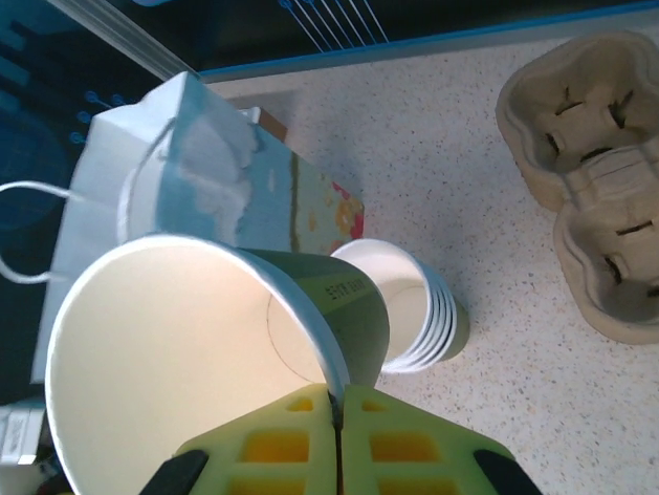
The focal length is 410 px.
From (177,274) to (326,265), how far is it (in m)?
0.047

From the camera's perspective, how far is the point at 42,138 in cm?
63.1

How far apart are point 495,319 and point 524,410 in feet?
0.271

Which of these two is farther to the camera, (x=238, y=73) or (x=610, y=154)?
(x=238, y=73)

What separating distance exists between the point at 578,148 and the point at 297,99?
0.402m

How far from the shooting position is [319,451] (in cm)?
6.2

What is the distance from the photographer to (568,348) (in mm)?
349

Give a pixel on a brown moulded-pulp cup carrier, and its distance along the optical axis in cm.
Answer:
(598, 175), 27.2 cm

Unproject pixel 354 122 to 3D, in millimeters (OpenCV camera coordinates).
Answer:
(33, -164, 539)

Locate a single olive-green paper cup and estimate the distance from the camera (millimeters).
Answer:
(196, 354), 149 millimeters

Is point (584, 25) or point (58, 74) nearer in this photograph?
point (584, 25)

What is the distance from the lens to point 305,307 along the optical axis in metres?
0.088

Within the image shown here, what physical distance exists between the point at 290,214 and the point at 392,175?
0.176 meters

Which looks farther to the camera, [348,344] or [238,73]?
[238,73]

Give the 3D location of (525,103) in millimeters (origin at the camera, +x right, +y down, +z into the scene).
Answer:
(154, -114, 321)

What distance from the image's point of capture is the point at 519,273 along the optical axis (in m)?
0.386

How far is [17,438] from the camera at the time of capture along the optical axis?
288 millimetres

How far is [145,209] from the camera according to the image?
0.262m

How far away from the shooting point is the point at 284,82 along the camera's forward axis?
0.633 m
